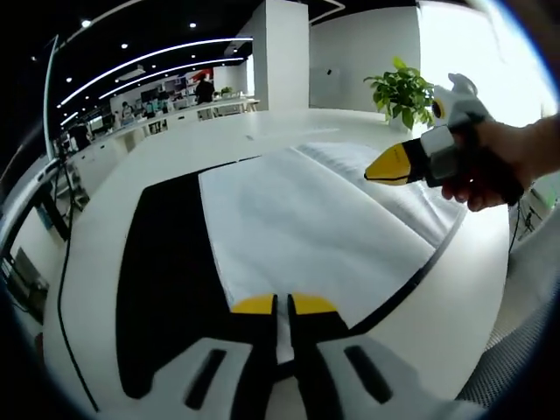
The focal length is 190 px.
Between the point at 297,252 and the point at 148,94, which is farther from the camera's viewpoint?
the point at 148,94

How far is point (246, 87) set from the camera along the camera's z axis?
5.463 meters

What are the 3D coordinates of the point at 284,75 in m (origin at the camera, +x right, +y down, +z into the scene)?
(0.036, -2.054, 2.275)

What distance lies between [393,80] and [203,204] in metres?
0.921

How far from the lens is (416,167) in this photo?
0.436ft

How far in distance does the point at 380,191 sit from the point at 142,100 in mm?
6117

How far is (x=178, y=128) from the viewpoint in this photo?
756mm

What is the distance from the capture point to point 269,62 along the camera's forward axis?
2058mm

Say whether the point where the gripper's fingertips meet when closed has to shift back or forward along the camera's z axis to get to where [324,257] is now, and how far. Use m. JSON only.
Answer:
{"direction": "forward", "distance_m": 0.033}

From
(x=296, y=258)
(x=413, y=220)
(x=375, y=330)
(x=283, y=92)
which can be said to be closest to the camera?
(x=375, y=330)

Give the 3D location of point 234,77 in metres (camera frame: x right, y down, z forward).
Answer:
(-1.681, -4.701, 5.143)

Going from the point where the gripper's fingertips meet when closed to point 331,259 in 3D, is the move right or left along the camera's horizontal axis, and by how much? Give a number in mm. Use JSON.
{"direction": "right", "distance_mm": 37}

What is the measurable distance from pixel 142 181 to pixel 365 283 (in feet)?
1.322

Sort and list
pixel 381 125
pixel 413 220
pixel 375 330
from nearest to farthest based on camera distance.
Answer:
pixel 375 330 < pixel 413 220 < pixel 381 125

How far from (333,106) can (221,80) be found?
4.596 metres

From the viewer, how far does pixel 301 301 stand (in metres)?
0.099

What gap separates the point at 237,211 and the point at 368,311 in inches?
6.48

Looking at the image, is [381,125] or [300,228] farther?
[381,125]

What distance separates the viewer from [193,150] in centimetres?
40.7

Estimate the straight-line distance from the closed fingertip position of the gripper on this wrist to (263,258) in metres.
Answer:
0.044

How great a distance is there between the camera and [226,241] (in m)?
0.167

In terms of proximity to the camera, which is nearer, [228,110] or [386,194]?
[386,194]

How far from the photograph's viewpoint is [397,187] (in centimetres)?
22.8

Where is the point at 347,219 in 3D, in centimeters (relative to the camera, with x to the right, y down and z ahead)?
(6.8, 0.9, 18.3)

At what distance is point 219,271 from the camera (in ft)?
0.461

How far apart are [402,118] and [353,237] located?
2.526 feet

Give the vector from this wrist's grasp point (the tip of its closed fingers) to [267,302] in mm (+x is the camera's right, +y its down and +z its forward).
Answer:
(-12, -5, -18)
